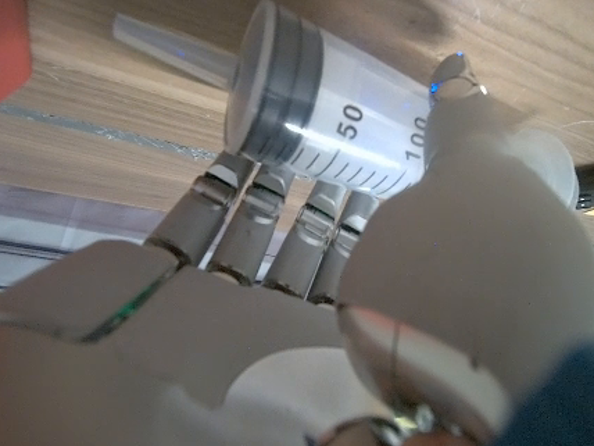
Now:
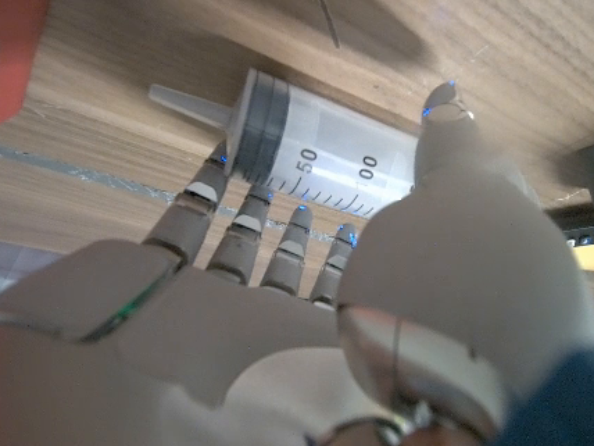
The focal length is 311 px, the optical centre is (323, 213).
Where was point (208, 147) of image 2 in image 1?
[224, 103]
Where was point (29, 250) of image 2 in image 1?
[82, 200]
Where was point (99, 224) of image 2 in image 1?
[135, 178]
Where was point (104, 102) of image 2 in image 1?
[110, 60]
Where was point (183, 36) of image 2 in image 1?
out of view
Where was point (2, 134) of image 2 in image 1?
[24, 98]
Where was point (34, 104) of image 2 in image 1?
[43, 67]
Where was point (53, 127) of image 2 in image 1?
[68, 89]
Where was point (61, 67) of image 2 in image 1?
[57, 25]
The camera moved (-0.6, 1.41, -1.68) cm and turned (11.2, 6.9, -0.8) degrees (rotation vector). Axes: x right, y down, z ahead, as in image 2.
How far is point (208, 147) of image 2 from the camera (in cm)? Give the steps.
Same point in image 1: (224, 103)
Lens distortion: small, but non-square pixels can throw off triangulation
Depth ≈ 20.3 cm
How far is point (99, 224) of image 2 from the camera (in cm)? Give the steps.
Same point in image 1: (135, 178)
Lens distortion: small
Corrected for the turn = (135, 178) rotated by (-11.2, -6.9, 0.8) degrees = (81, 236)
Parallax in x = 81 - 99 = -18 px
Pixels from centre = 81 - 323 = -242 px
Depth = (focal length · move right - pixels from centre · move ahead) / parallax = (311 · (-0.6) - (-242) · (-1.68)) / (-18) = (-186.6 - 406.56) / (-18) = -593.16 / (-18) = 33.0 cm
